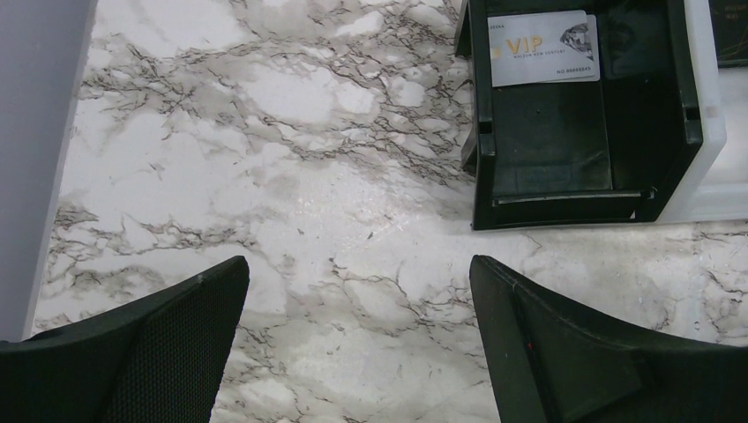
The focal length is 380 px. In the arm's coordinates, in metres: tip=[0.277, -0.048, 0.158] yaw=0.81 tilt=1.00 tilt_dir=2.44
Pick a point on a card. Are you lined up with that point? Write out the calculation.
Card: pixel (541, 52)
Spot straight below the gripper: (384, 264)
Gap right in the picture ≈ 0.123 m
Gap up in the picture ≈ 0.161 m
Picture right, in the arm's axes = (cos(yaw), sin(yaw)) = (cos(0.81), sin(0.81)) = (0.689, 0.724)
Picture up, in the arm's axes = (-sin(yaw), cos(yaw)) = (-0.724, 0.689)
Move = gap right × picture right + gap up × picture up = 0.123 × (0.689, 0.724) + 0.161 × (-0.724, 0.689) = (-0.032, 0.200) m
Target = tip + move = (0.277, -0.048) + (-0.032, 0.200) = (0.245, 0.152) m
Length of the move = √((-0.032)² + 0.200²) = 0.203 m
Lined up (within 0.02 m)? 0.203 ≥ 0.02, so no
